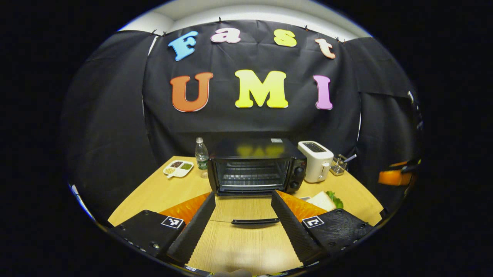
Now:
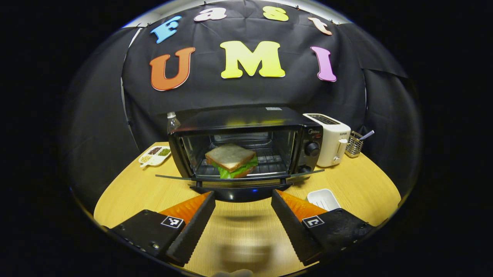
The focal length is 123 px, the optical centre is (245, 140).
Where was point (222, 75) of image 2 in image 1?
[236, 104]
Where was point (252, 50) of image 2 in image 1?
[262, 81]
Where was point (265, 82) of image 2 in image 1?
[271, 111]
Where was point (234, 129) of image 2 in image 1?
[252, 160]
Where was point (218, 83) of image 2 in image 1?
[232, 110]
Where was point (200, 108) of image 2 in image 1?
[217, 131]
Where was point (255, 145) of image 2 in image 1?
[261, 167]
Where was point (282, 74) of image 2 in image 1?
[286, 105]
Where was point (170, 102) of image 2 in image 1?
[190, 123]
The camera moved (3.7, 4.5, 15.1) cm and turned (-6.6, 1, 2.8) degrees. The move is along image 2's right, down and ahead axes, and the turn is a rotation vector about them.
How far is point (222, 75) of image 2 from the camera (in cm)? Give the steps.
Same point in image 1: (236, 104)
Lens distortion: too large to triangulate
Depth: about 53.0 cm
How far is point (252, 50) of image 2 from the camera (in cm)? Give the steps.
Same point in image 1: (262, 81)
Lens distortion: too large to triangulate
Depth: about 48.8 cm
